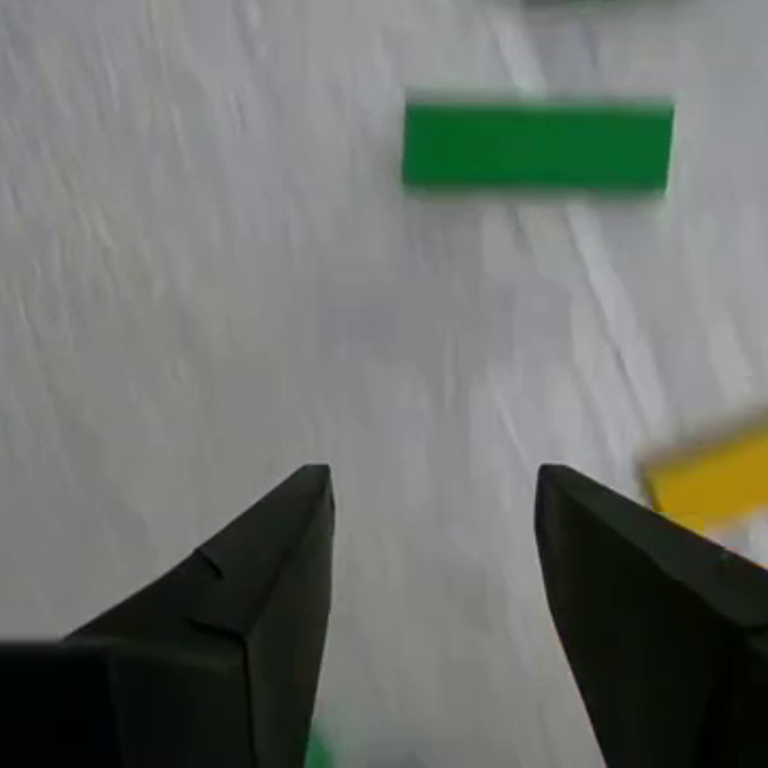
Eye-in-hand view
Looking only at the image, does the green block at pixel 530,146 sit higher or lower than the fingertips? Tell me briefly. The green block at pixel 530,146 is higher in the image.
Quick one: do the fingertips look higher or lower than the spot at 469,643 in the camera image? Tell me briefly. In the camera image, the fingertips appear higher than the spot at 469,643.
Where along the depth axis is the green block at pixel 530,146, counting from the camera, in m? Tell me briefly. About 0.241 metres from the camera.
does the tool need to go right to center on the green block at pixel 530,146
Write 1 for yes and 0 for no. 1
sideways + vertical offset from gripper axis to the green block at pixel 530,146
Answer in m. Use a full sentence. Move the gripper 0.048 metres to the right and 0.049 metres up.
